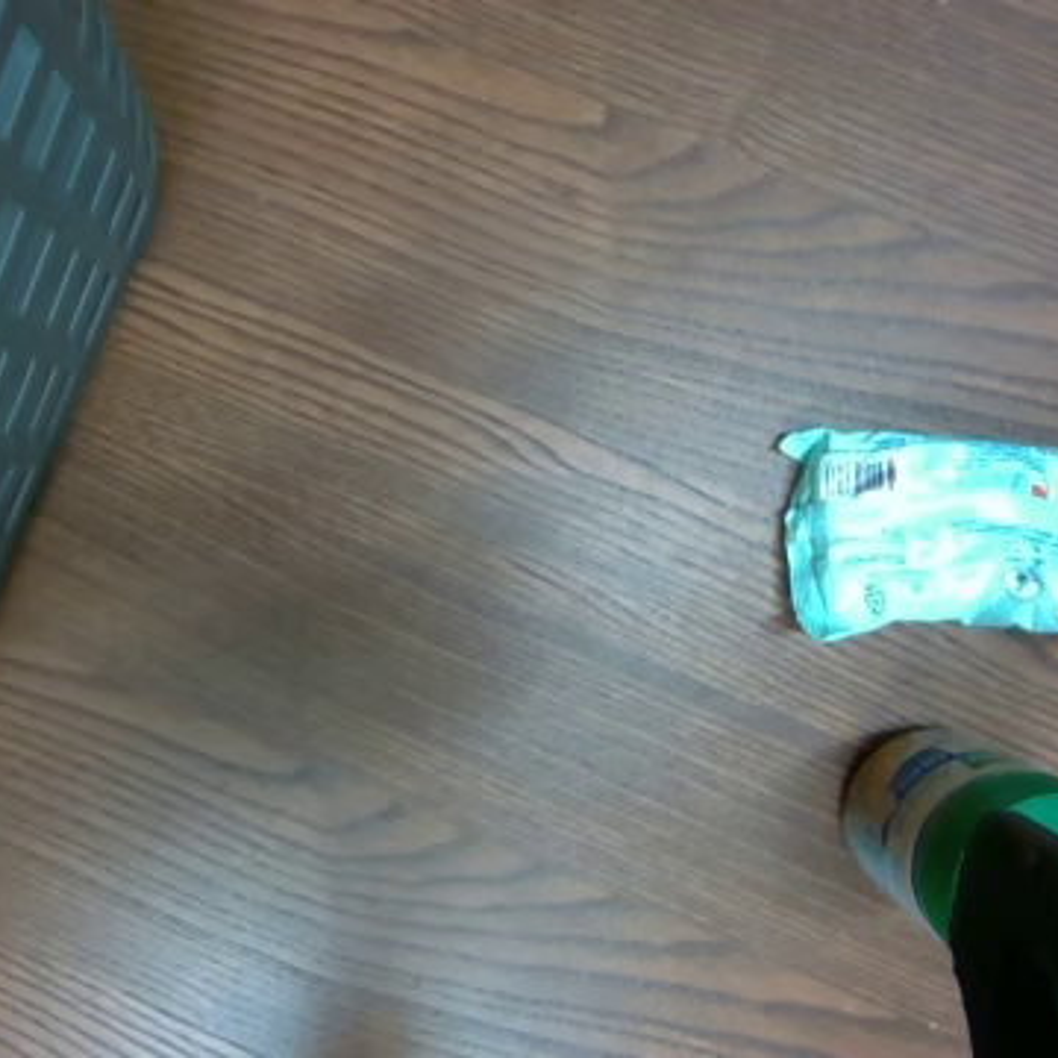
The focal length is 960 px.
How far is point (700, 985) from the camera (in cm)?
37.9
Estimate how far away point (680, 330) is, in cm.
37.1
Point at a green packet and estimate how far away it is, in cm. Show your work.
Pixel: (947, 527)
Edges: (960, 622), (970, 440)
Size in the image = sqrt((970 - 960)^2 + (622 - 440)^2) = 182 px
Physical size ≈ 6.6 cm
Distance = focal length * physical size / size in the image = 960 * 6.6 / 182 = 34.8 cm
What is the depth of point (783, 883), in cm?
37.6
